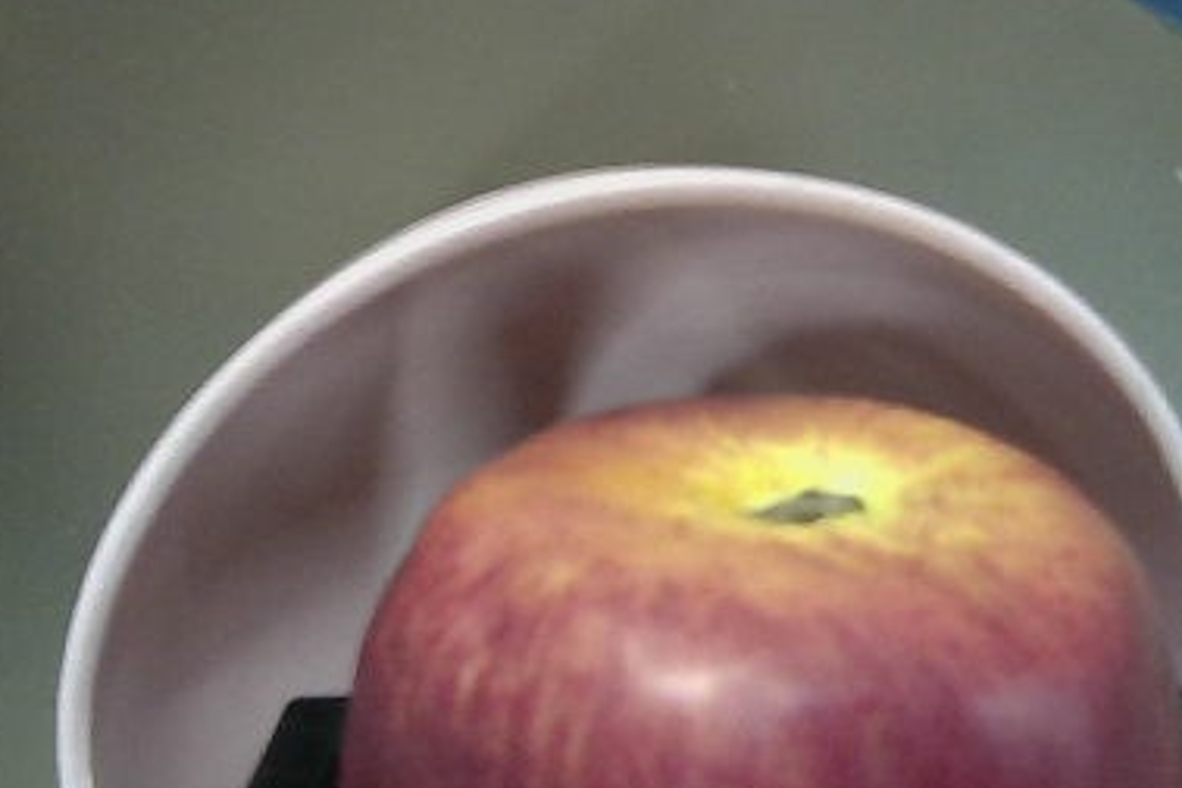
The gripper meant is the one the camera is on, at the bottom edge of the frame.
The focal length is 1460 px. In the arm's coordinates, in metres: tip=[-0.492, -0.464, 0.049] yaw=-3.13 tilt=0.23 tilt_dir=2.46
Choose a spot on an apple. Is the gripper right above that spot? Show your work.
Apple: pixel (767, 786)
Where the gripper would land: (734, 759)
Error right in the picture ≈ -0.007 m, ignoring height (the point only appears right of the landing spot because of the viewpoint)
Error up in the picture ≈ 0.027 m
Picture right, in the arm's axes = (cos(yaw), sin(yaw)) = (cos(-3.13), sin(-3.13)) = (-1.000, -0.012)
Picture up, in the arm's axes = (-sin(yaw), cos(yaw)) = (0.012, -1.000)
Move = error right × picture right + error up × picture up = -0.007 × (-1.000, -0.012) + 0.027 × (0.012, -1.000) = (0.007, -0.027) m
Target = tip + move = (-0.492, -0.464) + (0.007, -0.027) = (-0.485, -0.491) m
Length of the move = √(0.007² + (-0.027)²) = 0.028 m
Lined up (within 0.02 m)? 0.028 ≥ 0.02, so no
